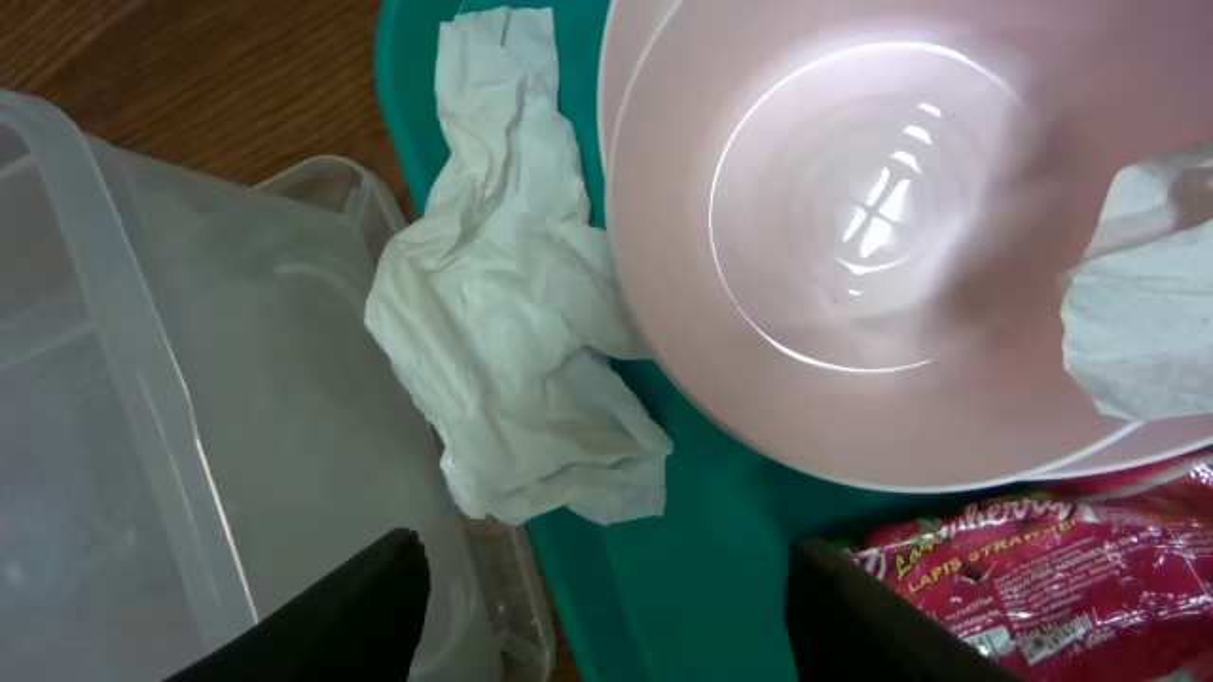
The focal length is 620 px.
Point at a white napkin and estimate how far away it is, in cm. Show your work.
Location: (499, 321)
Edge pixels: (436, 88), (553, 507)
Span in pixels = √((553 - 436)² + (507 - 88)²) = 435 px
Actual span ≈ 12.3 cm
Distance = focal length × actual span / span in pixels = 620 × 12.3 / 435 = 17.5 cm
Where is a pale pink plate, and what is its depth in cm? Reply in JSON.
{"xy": [874, 148], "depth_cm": 16.0}
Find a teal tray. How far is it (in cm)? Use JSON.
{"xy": [668, 584], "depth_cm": 18.9}
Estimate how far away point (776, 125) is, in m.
0.165
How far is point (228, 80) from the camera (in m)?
0.215
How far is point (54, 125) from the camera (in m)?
0.105
